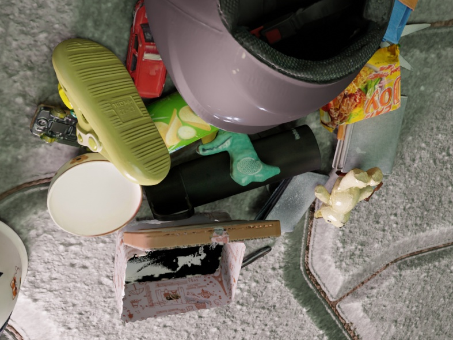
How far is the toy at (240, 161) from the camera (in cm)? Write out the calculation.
Endpoints: (218, 131), (275, 175)
True span ≈ 9.5 cm
Apparent span = √((275 - 218)² + (175 - 131)²) = 72 px
Focal length ≈ 530 px
Distance from the camera = focal length · true span / apparent span = 530 · 9.5 / 72 = 69.9 cm
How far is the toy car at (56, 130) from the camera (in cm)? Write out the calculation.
Endpoints: (38, 105), (90, 150)
True span ≈ 8.4 cm
Apparent span = √((90 - 38)² + (150 - 105)²) = 69 px
Distance from the camera = focal length · true span / apparent span = 530 · 8.4 / 69 = 64.5 cm
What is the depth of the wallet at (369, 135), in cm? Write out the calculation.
Endpoints: (407, 96), (334, 171)
True span ≈ 16.4 cm
Apparent span = √((407 - 334)² + (171 - 96)²) = 105 px
Distance from the camera = focal length · true span / apparent span = 530 · 16.4 / 105 = 82.8 cm
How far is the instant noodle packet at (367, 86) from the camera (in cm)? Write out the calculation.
Endpoints: (399, 47), (322, 125)
True span ≈ 15.5 cm
Apparent span = √((399 - 322)² + (125 - 47)²) = 110 px
Distance from the camera = focal length · true span / apparent span = 530 · 15.5 / 110 = 74.7 cm
